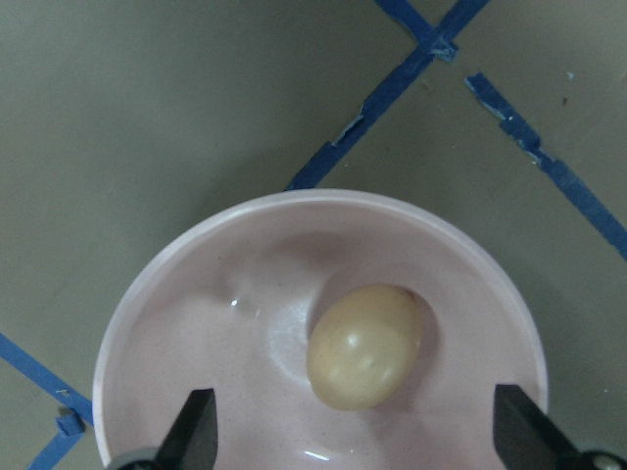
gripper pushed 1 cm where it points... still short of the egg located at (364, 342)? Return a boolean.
True

